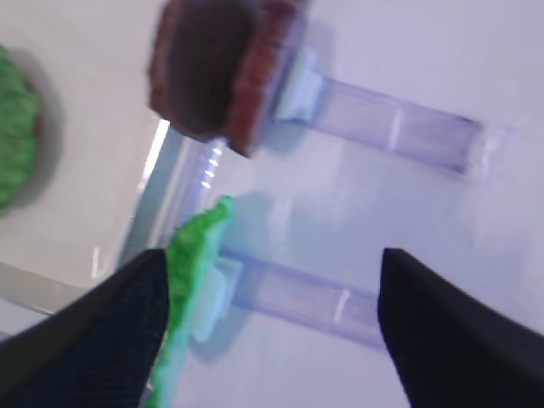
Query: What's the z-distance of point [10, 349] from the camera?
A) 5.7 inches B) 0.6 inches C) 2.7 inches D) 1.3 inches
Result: C) 2.7 inches
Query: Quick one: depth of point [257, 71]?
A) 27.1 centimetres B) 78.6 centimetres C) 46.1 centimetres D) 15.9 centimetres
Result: D) 15.9 centimetres
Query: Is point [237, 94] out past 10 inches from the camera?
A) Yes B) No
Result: B) No
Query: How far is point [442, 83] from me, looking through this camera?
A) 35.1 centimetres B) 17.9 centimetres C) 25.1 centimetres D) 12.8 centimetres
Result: C) 25.1 centimetres
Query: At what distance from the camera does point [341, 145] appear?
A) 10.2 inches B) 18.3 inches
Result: A) 10.2 inches
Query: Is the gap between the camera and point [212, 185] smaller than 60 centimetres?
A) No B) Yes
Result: B) Yes
